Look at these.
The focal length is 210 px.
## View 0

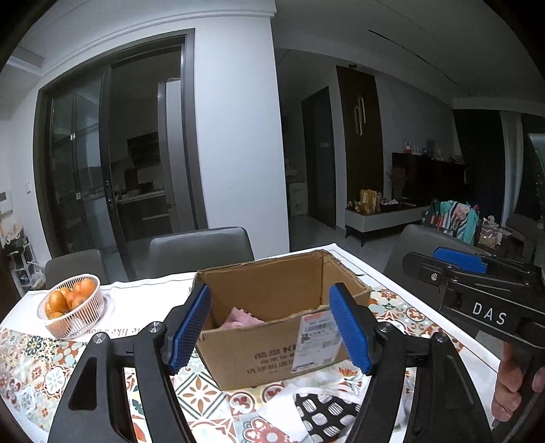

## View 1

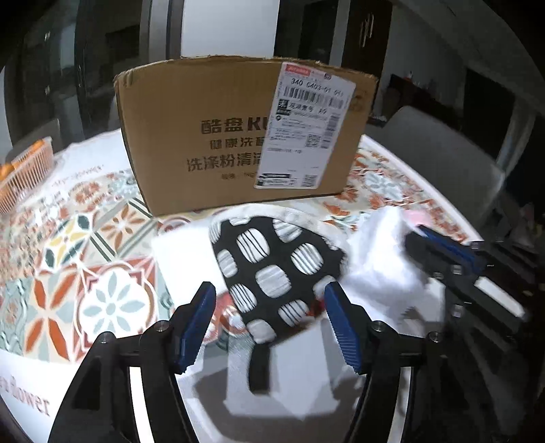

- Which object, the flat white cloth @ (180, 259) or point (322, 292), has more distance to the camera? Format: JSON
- {"answer": "flat white cloth @ (180, 259)"}
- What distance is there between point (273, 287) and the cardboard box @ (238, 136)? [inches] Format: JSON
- {"answer_in": 4.9}
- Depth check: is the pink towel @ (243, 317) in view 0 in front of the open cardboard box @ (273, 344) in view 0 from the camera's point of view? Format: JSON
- {"answer": false}
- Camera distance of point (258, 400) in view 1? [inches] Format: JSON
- {"answer_in": 3.9}
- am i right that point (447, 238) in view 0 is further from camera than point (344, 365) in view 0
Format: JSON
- {"answer": true}
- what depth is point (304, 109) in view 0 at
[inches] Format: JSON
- {"answer_in": 121.6}
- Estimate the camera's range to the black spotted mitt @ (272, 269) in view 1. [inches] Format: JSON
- {"answer_in": 4.9}
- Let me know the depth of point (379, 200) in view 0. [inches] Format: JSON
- {"answer_in": 92.0}
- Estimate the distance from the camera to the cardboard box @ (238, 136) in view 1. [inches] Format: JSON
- {"answer_in": 6.4}
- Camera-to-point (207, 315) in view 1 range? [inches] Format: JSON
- {"answer_in": 3.8}
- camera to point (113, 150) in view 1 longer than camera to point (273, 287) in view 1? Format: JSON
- {"answer": true}
